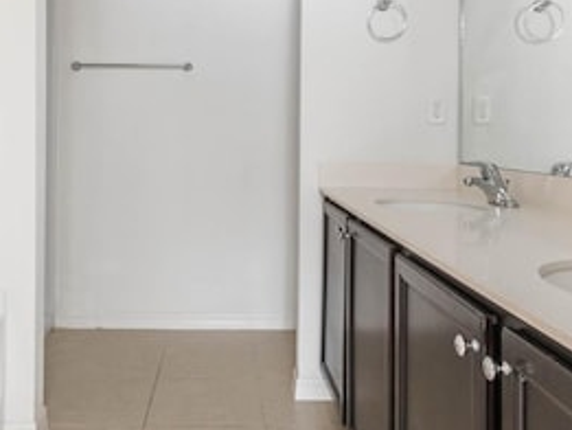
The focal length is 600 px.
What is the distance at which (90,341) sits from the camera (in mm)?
3044

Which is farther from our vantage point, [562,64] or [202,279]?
[202,279]

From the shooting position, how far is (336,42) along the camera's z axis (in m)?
2.34

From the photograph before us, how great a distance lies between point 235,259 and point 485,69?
5.38ft

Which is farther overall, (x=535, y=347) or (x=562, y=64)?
(x=562, y=64)

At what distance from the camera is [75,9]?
3.04 metres

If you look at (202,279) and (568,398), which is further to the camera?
(202,279)

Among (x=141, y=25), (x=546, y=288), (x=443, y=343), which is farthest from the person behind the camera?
(x=141, y=25)

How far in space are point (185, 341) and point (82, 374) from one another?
60 cm

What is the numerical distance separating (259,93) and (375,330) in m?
1.88

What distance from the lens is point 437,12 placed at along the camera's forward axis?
238cm

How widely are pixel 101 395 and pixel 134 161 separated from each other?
125 centimetres

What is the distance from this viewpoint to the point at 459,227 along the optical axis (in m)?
1.49

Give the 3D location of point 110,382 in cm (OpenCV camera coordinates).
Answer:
(-75, 69, 257)

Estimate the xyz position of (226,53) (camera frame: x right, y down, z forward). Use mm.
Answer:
(-328, -874, 3160)

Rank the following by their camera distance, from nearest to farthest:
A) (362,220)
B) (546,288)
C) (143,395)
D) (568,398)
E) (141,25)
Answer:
(568,398) < (546,288) < (362,220) < (143,395) < (141,25)

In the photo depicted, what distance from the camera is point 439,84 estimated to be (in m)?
2.42

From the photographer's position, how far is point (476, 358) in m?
0.99

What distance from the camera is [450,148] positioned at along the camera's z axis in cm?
245

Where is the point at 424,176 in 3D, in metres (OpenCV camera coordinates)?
(0.53, -0.16, 2.45)

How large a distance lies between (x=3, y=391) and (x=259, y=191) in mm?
1653

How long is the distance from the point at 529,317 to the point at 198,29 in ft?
8.82

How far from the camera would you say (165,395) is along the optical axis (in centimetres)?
247
